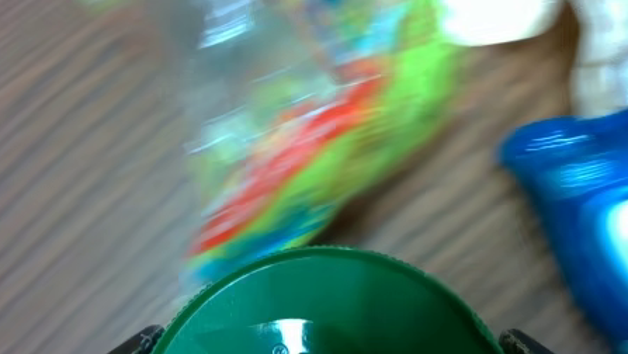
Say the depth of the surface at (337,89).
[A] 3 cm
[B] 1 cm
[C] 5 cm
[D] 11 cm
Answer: D
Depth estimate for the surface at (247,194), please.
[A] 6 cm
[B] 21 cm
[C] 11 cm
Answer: C
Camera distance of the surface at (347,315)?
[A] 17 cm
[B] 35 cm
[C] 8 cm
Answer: C
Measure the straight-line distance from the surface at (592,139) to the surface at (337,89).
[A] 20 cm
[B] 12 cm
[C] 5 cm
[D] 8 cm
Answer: D
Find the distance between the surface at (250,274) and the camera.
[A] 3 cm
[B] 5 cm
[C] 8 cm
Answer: C
